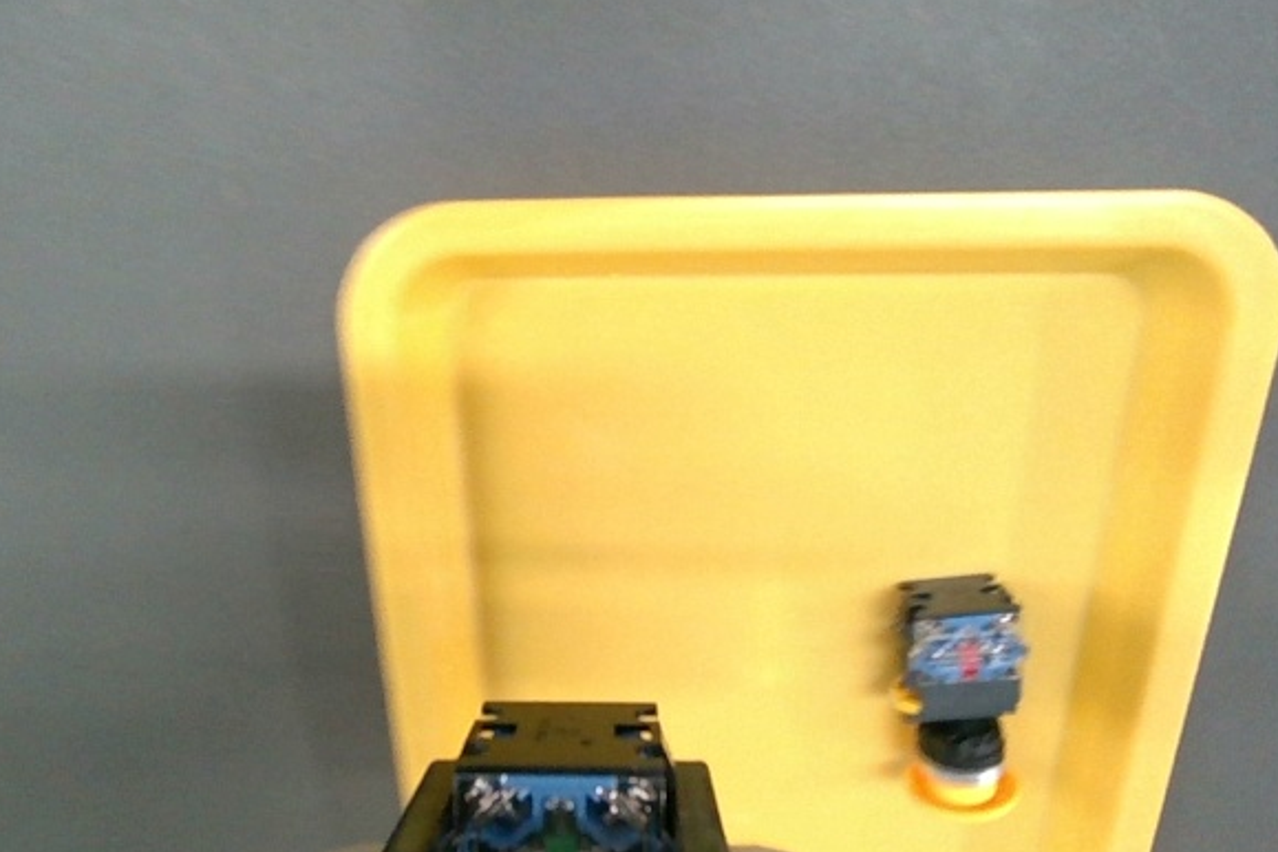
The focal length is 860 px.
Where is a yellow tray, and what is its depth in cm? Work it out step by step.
Position in the image: (667, 433)
Opposite edges: (347, 396), (1209, 616)
Apparent span = √((1209 - 347)² + (616 - 396)²) = 890 px
Actual span ≈ 27.3 cm
Depth = focal length × actual span / apparent span = 860 × 27.3 / 890 = 26.4 cm
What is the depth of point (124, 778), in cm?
36.1
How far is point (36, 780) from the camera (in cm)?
36.5
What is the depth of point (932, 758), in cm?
28.9
